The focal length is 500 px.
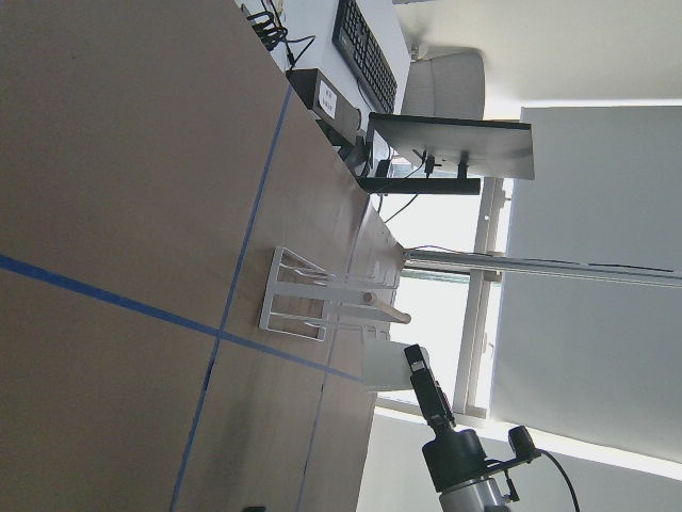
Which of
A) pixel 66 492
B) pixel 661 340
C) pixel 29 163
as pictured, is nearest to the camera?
pixel 29 163

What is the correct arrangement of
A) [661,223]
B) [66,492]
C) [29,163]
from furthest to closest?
[661,223] > [66,492] > [29,163]

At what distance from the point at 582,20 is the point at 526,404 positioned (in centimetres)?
174.4

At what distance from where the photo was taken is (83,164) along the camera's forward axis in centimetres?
45.1

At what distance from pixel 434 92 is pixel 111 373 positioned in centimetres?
228.7

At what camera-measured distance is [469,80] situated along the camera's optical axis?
2.418 m

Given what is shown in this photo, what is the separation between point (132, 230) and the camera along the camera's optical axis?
512mm

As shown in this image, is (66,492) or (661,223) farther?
(661,223)

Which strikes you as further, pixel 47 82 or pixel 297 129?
pixel 297 129

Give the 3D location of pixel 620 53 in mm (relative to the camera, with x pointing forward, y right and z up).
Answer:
(2260, 1279, 939)

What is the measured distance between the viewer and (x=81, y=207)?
0.454 meters

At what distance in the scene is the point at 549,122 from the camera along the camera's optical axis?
2.753 m

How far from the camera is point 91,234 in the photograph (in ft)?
1.529

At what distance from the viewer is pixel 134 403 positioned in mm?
536

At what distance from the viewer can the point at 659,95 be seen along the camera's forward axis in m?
2.496

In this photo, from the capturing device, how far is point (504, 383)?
244.6 cm

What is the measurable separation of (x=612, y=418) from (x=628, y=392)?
14.1 cm

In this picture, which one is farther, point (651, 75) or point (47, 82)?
point (651, 75)

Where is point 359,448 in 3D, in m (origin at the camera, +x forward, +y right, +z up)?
(1.262, 0.046, -0.483)

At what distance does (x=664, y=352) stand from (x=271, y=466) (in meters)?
2.112

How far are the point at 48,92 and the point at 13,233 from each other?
12.1cm

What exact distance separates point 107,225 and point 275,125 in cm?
34.2

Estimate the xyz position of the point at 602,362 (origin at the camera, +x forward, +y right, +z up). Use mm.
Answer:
(2314, 1221, -483)
